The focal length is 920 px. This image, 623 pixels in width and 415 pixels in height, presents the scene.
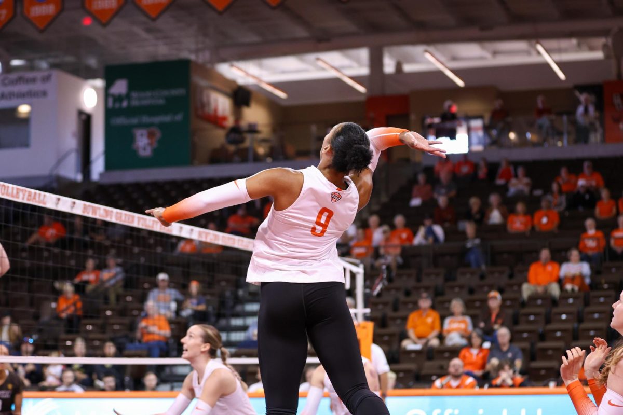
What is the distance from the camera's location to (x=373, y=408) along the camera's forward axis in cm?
358

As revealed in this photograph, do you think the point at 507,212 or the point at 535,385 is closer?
the point at 535,385

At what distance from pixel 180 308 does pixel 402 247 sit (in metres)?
3.85

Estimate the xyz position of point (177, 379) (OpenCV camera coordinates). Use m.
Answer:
(-1.86, 2.38, 12.66)

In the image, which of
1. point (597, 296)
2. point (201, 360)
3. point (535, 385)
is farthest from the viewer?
point (597, 296)

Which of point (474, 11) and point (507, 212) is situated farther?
point (474, 11)

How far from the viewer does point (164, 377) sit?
41.9 ft

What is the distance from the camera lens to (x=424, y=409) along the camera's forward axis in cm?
814

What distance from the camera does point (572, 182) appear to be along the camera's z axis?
57.6 feet

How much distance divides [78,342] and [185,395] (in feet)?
20.8

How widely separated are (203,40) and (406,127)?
6.78 metres

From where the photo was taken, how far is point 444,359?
11.8 metres

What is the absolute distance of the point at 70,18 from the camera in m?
23.2

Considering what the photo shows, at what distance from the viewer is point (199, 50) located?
25.6 metres

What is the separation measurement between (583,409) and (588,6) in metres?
20.3

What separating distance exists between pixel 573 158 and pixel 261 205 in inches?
270

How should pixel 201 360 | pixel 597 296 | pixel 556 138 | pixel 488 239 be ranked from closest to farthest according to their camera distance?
pixel 201 360, pixel 597 296, pixel 488 239, pixel 556 138

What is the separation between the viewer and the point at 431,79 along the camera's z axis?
27969 millimetres

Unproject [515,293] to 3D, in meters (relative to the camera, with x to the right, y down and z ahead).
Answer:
(2.89, 1.21, 12.93)

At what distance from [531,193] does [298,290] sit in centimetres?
1523

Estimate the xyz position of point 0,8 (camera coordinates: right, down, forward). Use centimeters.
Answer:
(-538, -345, 1581)

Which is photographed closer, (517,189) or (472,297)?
(472,297)

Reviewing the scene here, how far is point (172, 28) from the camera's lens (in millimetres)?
23969
